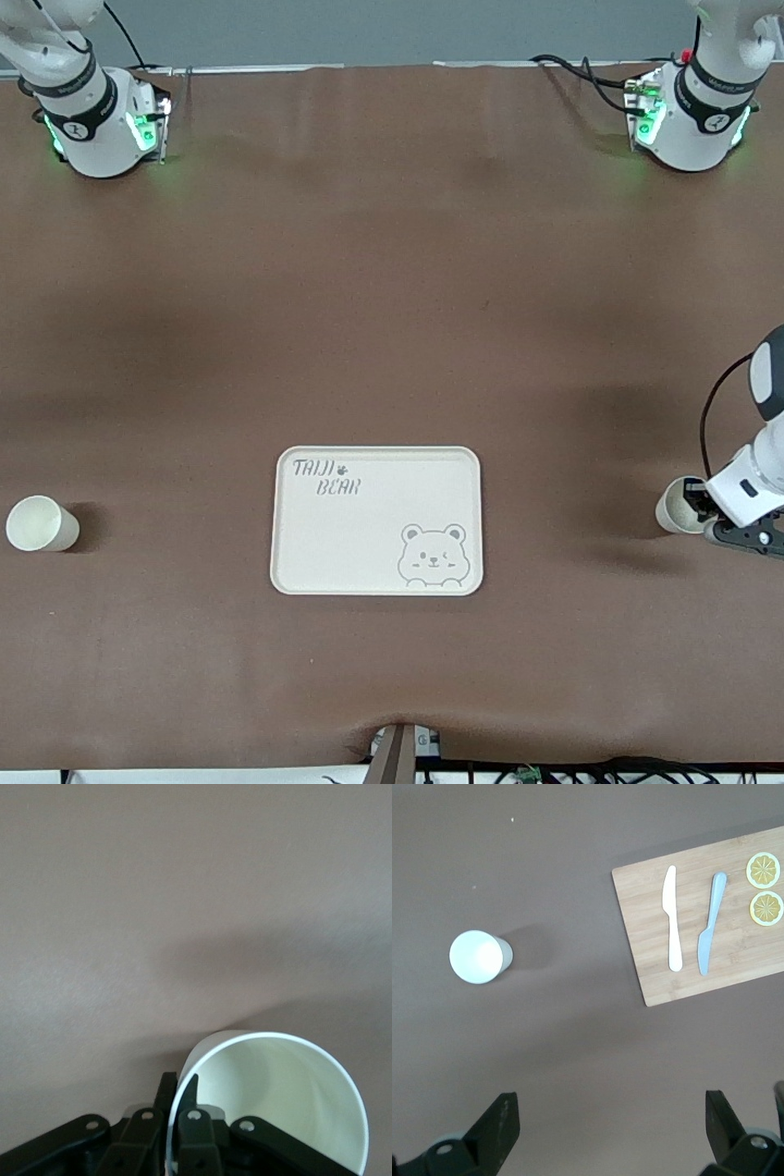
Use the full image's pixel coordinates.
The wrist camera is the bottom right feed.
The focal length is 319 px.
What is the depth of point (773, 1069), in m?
0.586
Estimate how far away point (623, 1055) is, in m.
0.570
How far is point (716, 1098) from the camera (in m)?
0.136
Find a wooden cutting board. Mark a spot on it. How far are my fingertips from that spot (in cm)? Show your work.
Where the fingertips would meet: at (611, 1096), depth ~ 16.4 cm
Wooden cutting board: at (720, 913), depth ~ 53.2 cm
Forward = object depth - fingertip depth = 53.2 - 16.4 = 36.8 cm
Right of the fingertips ~ 15.8 cm
Down from the fingertips ~ -17.1 cm
Total distance = sqrt(forward**2 + right**2 + down**2) = sqrt(36.8**2 + 15.8**2 + (-17.1)**2) = 43.5 cm
